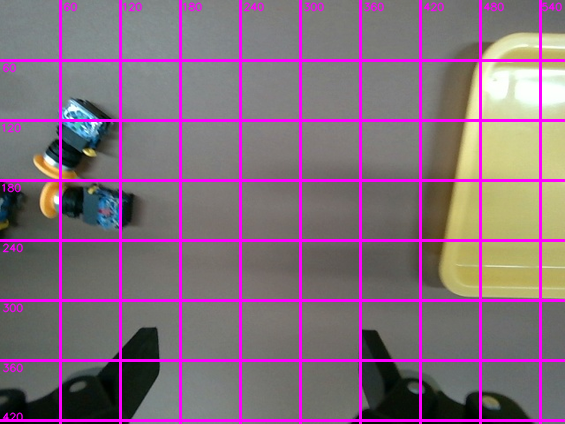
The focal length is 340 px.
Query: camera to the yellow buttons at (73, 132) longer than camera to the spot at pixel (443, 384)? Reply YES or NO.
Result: NO
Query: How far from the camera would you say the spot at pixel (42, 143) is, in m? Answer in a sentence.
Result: The depth is 0.349 m.
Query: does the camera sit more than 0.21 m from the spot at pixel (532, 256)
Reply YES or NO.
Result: YES
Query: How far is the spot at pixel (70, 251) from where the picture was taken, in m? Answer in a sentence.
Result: The camera is 0.383 m from the spot at pixel (70, 251).
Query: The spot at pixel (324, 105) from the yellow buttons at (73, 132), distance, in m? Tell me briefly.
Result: Around 0.242 m, point to point.
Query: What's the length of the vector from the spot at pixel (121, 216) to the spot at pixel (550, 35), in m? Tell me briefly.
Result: About 0.436 m.
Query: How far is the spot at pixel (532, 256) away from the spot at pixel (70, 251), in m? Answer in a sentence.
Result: My estimate is 0.532 m.
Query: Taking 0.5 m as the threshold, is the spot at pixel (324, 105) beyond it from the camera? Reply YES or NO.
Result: NO
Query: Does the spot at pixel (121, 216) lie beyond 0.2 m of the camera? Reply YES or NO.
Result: YES
